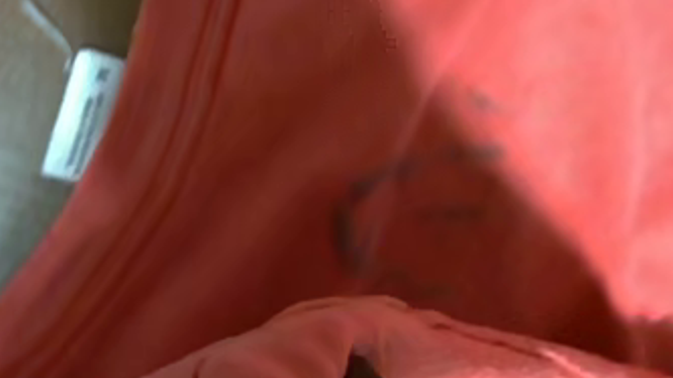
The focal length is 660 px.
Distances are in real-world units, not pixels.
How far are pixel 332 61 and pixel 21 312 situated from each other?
0.330ft

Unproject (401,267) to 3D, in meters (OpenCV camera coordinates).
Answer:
(0.019, 0.023, 0.194)

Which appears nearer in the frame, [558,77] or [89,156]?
[89,156]

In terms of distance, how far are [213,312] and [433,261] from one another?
0.066m

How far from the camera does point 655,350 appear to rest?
0.234 metres

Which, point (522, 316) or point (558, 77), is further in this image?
point (522, 316)

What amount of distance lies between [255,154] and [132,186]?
3.2 cm

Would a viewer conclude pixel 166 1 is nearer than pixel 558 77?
Yes

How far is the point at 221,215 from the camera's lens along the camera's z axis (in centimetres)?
17.1

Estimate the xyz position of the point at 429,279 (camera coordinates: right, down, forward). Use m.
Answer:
(0.028, 0.027, 0.198)

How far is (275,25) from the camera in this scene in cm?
16.2

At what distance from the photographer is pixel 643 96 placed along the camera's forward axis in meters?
0.203

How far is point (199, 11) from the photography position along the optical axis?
156 mm

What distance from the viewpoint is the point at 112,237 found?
165 mm

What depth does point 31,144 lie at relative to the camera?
15.7 cm

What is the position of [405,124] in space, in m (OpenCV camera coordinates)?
(0.019, -0.018, 0.180)

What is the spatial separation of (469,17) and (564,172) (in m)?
0.059

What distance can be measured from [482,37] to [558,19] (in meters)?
0.025

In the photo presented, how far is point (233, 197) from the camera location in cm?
17.0

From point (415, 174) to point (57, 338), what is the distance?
104 mm

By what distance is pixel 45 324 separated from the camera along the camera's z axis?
6.53 inches

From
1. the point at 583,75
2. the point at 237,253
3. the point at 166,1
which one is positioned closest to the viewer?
the point at 166,1

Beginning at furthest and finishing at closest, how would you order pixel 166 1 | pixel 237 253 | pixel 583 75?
1. pixel 583 75
2. pixel 237 253
3. pixel 166 1
